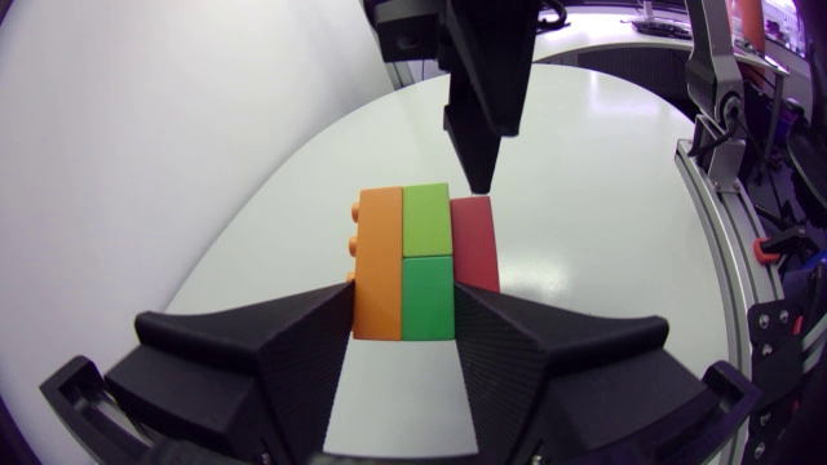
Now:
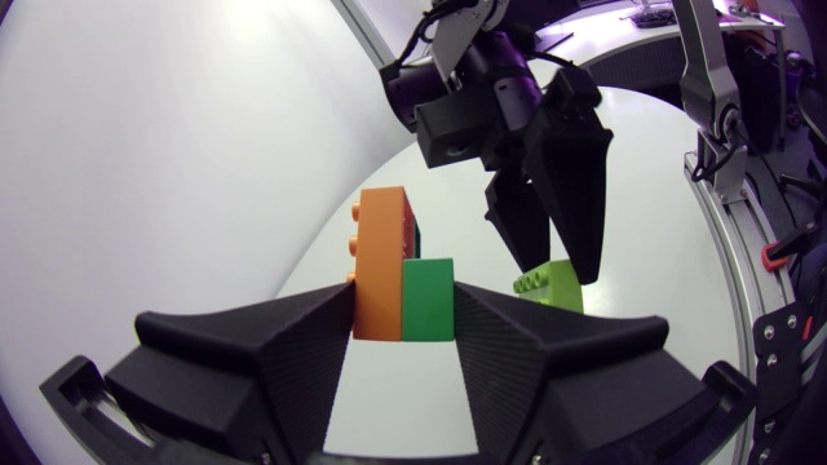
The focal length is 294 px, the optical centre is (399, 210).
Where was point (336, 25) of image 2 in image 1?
out of view
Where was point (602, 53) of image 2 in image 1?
[596, 45]
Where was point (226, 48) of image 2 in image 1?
out of view
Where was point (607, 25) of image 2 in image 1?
[607, 24]
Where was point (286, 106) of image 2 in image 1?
[262, 37]
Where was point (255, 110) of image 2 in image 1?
[230, 36]
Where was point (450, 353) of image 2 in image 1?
hidden
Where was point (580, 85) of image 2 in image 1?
moved
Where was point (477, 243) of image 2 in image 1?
hidden
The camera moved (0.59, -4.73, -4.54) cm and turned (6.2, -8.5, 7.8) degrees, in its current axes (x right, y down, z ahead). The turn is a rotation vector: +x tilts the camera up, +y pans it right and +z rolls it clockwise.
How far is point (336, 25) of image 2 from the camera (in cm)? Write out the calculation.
Match in image 1: out of view, so can't triangulate
Depth by eye ~ 103.9 cm
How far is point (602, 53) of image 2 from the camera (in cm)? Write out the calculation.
Match in image 1: (596, 45)
Lens distortion: too large to triangulate
Depth by eye ~ 74.5 cm
